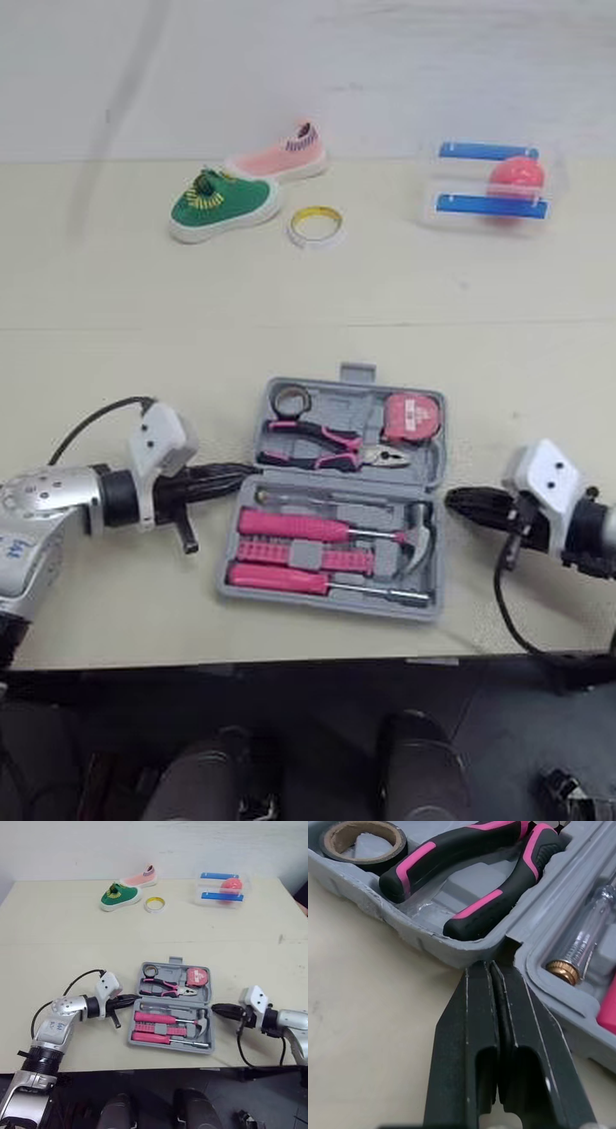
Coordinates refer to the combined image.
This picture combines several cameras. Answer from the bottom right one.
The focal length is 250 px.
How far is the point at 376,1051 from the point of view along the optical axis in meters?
0.094

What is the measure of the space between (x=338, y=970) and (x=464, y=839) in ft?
0.286

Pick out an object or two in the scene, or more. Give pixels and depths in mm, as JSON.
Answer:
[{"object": "grey plastic tool case", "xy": [404, 927], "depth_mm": 105}]

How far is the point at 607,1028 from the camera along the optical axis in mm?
79

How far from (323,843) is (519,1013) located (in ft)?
0.435

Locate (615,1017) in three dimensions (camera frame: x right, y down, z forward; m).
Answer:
(0.050, 0.014, 0.079)

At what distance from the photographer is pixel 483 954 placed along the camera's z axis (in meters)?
0.094

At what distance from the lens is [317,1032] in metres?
0.097

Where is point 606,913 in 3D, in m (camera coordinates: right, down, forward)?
(0.070, -0.030, 0.117)

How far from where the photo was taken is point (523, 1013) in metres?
0.061

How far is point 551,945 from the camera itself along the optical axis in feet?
0.319

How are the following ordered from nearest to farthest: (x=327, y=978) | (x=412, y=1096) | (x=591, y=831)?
(x=412, y=1096), (x=327, y=978), (x=591, y=831)

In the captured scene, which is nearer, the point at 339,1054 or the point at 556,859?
the point at 339,1054

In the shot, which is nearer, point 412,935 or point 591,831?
point 412,935

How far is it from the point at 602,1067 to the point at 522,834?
5.13 inches

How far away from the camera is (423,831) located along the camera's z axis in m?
0.141

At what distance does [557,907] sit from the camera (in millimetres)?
105
